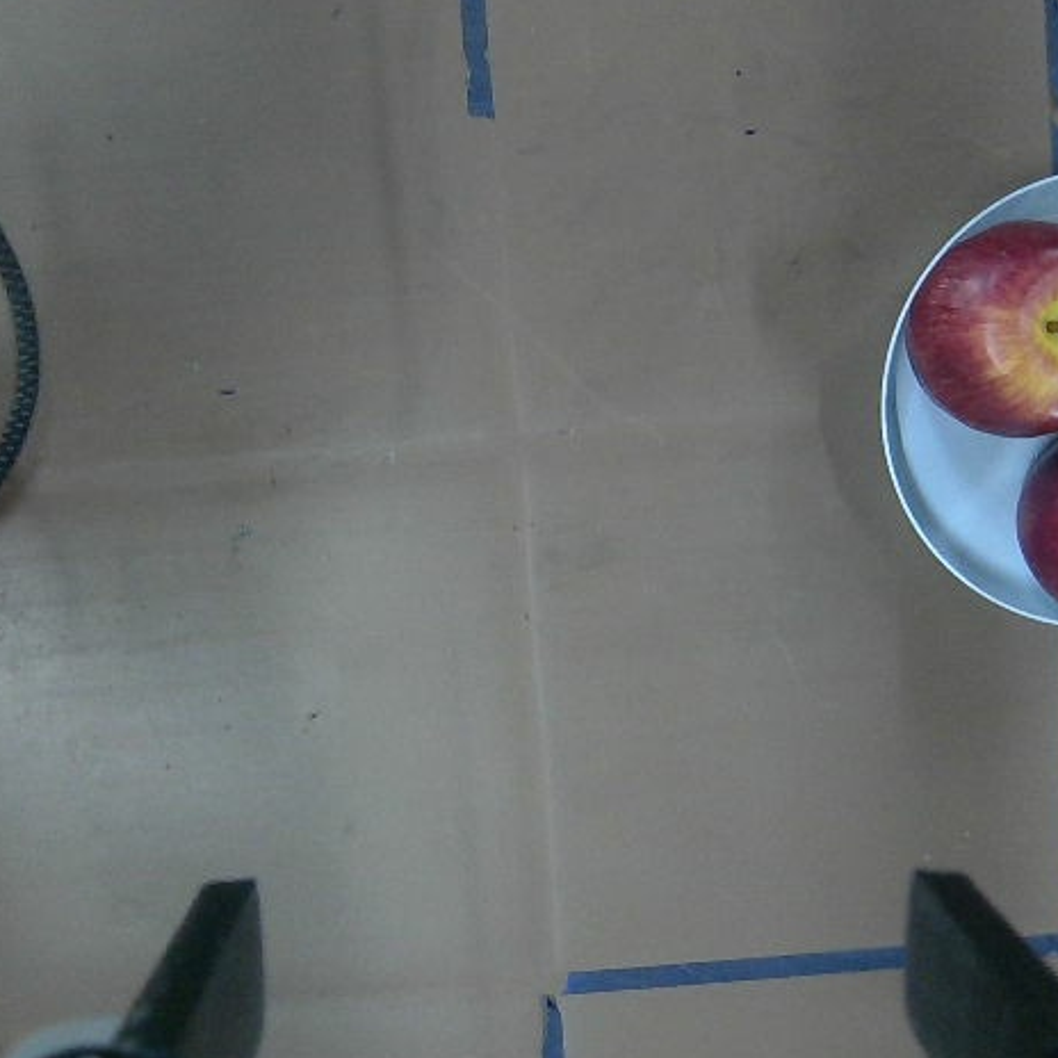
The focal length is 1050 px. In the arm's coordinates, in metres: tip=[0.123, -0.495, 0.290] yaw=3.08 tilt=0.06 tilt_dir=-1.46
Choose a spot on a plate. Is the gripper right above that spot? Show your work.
Plate: pixel (958, 475)
Spot straight below the gripper: (539, 637)
Error right in the image ≈ 0.169 m
Error up in the image ≈ 0.065 m
Image right, in the arm's axes = (cos(yaw), sin(yaw)) = (cos(3.08), sin(3.08)) = (-0.998, 0.062)
Image up, in the arm's axes = (-sin(yaw), cos(yaw)) = (-0.062, -0.998)
Move = error right × image right + error up × image up = 0.169 × (-0.998, 0.062) + 0.065 × (-0.062, -0.998) = (-0.173, -0.054) m
Target = tip + move = (0.123, -0.495) + (-0.173, -0.054) = (-0.050, -0.549) m
Distance to move = √((-0.173)² + (-0.054)²) = 0.181 m
Lined up (within 0.02 m)? 0.181 ≥ 0.02, so no
